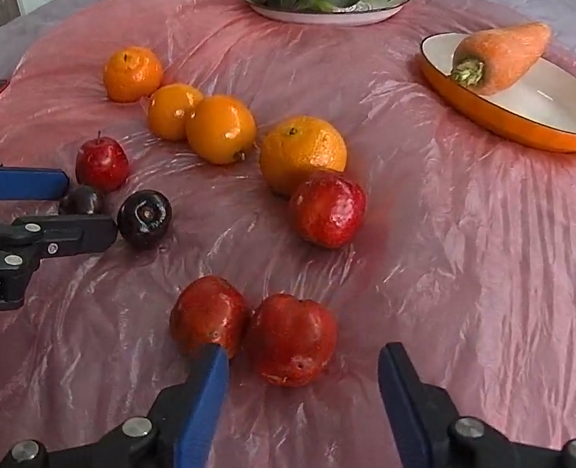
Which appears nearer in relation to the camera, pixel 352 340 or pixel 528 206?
pixel 352 340

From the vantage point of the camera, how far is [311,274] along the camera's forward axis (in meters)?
0.163

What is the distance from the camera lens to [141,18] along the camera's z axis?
0.312 meters

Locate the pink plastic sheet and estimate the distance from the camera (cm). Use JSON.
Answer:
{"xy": [475, 301], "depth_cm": 14.7}

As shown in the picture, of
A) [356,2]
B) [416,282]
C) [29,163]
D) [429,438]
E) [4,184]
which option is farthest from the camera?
[356,2]

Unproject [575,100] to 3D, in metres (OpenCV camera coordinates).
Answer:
(0.243, -0.118, 0.258)

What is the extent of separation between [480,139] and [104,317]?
23.3cm

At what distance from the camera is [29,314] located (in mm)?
154

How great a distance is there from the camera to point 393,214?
0.176m

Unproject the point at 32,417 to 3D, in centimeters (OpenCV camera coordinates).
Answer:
(-10.5, 7.3, 12.3)

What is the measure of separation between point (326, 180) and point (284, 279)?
45 mm

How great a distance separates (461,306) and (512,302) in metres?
0.026

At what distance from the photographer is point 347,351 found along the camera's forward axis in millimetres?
138

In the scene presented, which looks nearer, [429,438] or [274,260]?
[429,438]

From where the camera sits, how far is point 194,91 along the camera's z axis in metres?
0.233

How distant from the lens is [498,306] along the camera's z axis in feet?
0.478

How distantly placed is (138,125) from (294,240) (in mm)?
141

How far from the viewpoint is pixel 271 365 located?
5.09 inches
